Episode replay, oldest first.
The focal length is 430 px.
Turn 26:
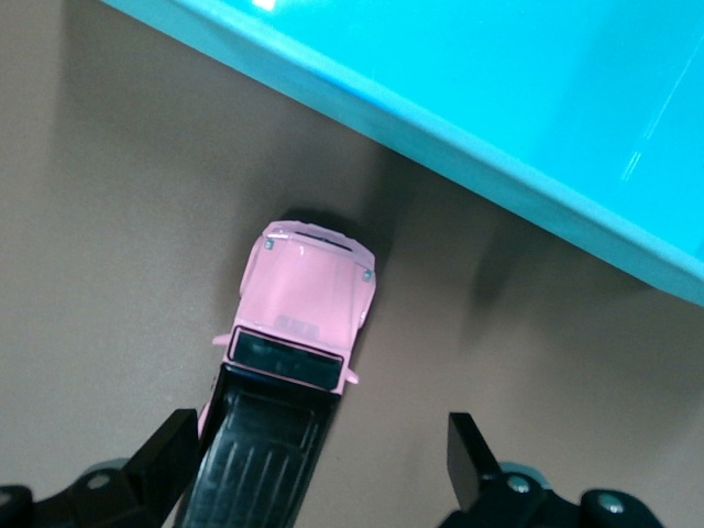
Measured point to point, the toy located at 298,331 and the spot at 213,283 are 0.05 m apart.
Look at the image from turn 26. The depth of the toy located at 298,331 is 0.16 m.
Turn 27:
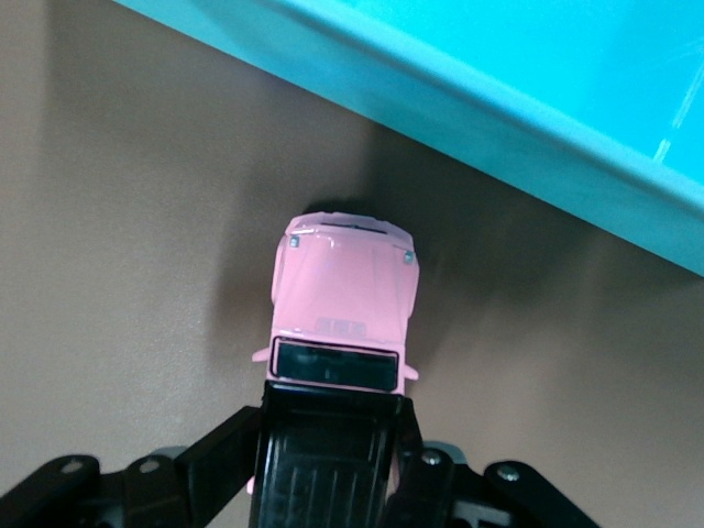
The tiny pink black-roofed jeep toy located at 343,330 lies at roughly 0.14 m from the camera.
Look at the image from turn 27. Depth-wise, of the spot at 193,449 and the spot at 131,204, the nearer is the spot at 193,449.
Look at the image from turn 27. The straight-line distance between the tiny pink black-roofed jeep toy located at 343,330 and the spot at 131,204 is 0.10 m.
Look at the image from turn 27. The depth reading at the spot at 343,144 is 0.17 m.
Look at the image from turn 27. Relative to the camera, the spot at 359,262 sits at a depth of 0.14 m.
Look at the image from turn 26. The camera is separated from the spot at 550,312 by 0.20 m.
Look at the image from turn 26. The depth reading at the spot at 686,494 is 0.22 m.
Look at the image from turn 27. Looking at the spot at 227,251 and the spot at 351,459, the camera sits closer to the spot at 351,459.
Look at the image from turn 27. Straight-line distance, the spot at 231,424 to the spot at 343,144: 0.11 m.
